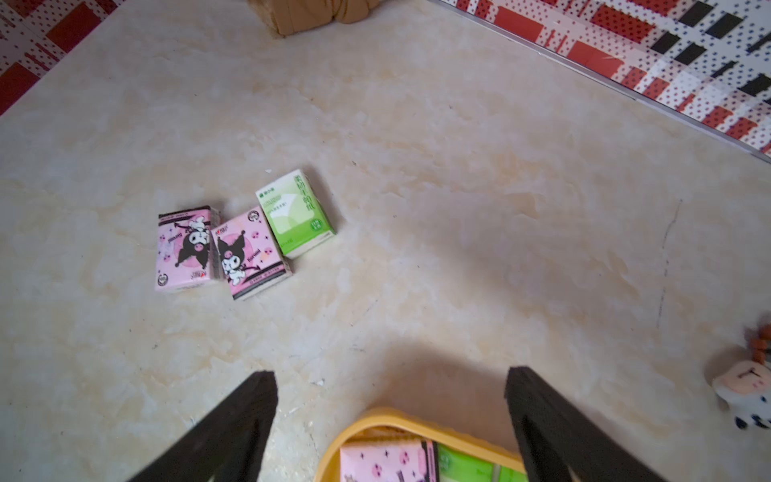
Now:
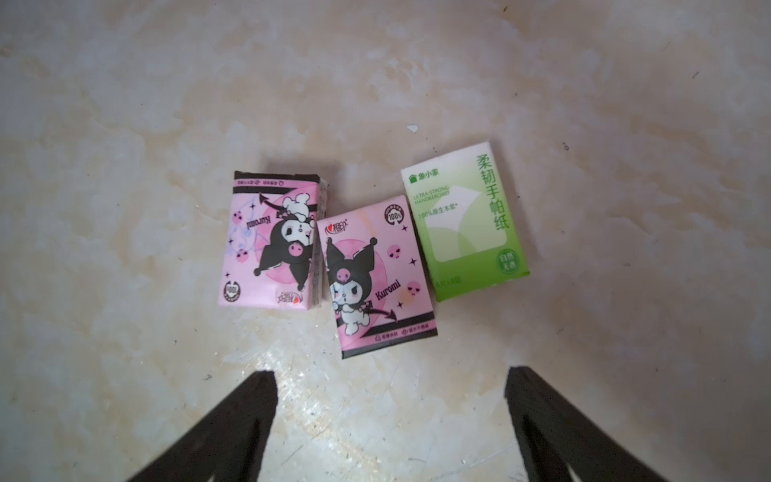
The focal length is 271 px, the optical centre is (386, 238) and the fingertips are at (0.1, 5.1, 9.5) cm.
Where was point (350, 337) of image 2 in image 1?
[236, 286]
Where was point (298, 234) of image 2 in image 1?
[199, 238]
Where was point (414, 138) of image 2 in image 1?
[270, 176]
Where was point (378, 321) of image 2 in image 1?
[250, 273]
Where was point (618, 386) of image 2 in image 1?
[400, 281]
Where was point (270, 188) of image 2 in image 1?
[180, 218]
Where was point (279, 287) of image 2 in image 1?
[191, 270]
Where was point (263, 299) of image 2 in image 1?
[182, 279]
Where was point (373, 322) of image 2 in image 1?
[247, 274]
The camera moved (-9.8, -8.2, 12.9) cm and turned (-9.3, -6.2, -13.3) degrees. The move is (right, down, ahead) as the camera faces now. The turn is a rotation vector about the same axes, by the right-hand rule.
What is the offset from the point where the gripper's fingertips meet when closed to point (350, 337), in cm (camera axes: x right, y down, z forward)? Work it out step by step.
Same point in image 1: (236, 286)
Lens distortion: small
Without the rotation = (236, 286) rotated by (9.3, 6.2, 13.3) degrees = (271, 210)
Shift in y = 210 - 337 = -127 px
Pixels from centre = 210 - 238 = -28 px
Depth = (focal length * move down - pixels from centre * move ahead) / shift = (271 * (-8.2) - (-28) * 12.9) / (-127) = (-2222.2 - (-361.2)) / (-127) = -1861 / (-127) = 14.7 cm
Right of the camera: about -1.9 cm
Down from the camera: about 5.0 cm
From the fingertips = (right, down, depth) - fingertips = (-1.9, 5.0, 14.7) - (0.1, 5.1, 9.5) = (-2.0, -0.1, 5.2) cm
If I closed now, would that point be between the fingertips? no
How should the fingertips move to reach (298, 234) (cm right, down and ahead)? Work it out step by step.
Same point in image 1: (199, 238)
Lens distortion: small
Without the rotation = (199, 238) rotated by (9.3, 6.2, 13.3) degrees = (245, 157)
Shift in y = 157 - 234 = -77 px
Pixels from centre = 157 - 238 = -81 px
Depth = (focal length * move down - pixels from centre * move ahead) / shift = (271 * (-8.2) - (-81) * 12.9) / (-77) = (-2222.2 - (-1044.9)) / (-77) = -1177.3 / (-77) = 15.3 cm
Right of the camera = (x - centre x) * depth / focal length = (298 - 386) * 15.3 / 271 = -5.0 cm
Down from the camera = (y - centre y) * depth / focal length = (234 - 238) * 15.3 / 271 = -0.2 cm
From the fingertips = (right, down, depth) - fingertips = (-5.0, -0.2, 15.3) - (0.1, 5.1, 9.5) = (-5.1, -5.3, 5.8) cm
If I closed now, would that point be between the fingertips? no
